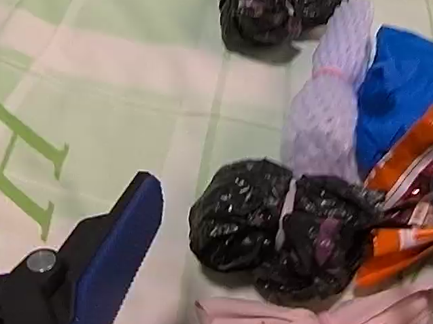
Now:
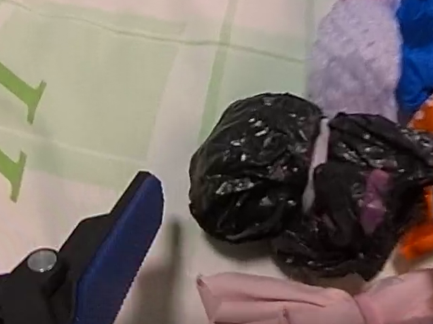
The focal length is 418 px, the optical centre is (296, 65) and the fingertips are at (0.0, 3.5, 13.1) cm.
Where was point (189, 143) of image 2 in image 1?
[188, 197]
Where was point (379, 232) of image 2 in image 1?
[329, 263]
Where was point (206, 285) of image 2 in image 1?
[202, 306]
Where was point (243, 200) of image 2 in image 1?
[230, 240]
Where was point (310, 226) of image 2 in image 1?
[281, 260]
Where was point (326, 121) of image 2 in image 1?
[294, 181]
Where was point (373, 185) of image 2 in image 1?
[325, 228]
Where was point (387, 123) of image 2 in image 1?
[341, 183]
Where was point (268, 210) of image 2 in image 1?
[248, 247]
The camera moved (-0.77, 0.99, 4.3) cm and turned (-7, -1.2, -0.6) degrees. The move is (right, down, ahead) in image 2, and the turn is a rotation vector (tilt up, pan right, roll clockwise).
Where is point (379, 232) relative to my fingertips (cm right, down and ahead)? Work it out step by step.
Match in image 1: (329, 263)
Lens distortion: large, but it has little effect on this depth
Corrected for the turn = (329, 263) rotated by (7, 1.2, 0.6) degrees = (334, 204)
Disparity in x = 334 − 379 = -45 px
Pixels from centre = 334 − 296 = 38 px
Depth = (focal length × move right − pixels from centre × move ahead) / disparity = (418 × (-0.77) − 38 × 4.3) / (-45) = (-321.86 − 163.4) / (-45) = -485.26 / (-45) = 10.8 cm
Right of the camera ≈ 2.3 cm
Down from the camera ≈ 4.7 cm
Offset = (right, down, depth) − fingertips = (2.3, 4.7, 10.8) − (0.0, 3.5, 13.1) = (2.3, 1.2, -2.3) cm
Between the fingers? maybe
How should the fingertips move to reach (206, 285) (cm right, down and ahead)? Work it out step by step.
Match in image 1: (202, 306)
Lens distortion: too large to triangulate
Depth ≈ 12.6 cm
Right of the camera ≈ -3.1 cm
Down from the camera ≈ 7.5 cm
Offset = (right, down, depth) − fingertips = (-3.1, 7.5, 12.6) − (0.0, 3.5, 13.1) = (-3.1, 4.0, -0.5) cm
Between the fingers? no
